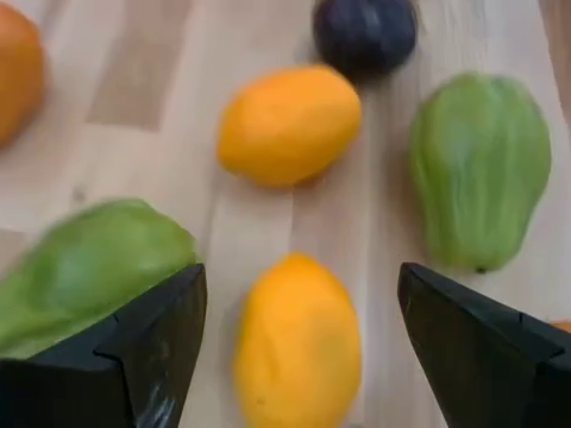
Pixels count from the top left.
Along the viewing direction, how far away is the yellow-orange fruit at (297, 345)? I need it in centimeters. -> 14.7 cm
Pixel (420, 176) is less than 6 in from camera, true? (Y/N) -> N
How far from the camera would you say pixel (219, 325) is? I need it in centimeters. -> 19.4 cm
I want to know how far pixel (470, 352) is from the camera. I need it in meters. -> 0.076 m
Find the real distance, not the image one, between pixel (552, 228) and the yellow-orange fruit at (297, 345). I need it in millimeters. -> 180 mm
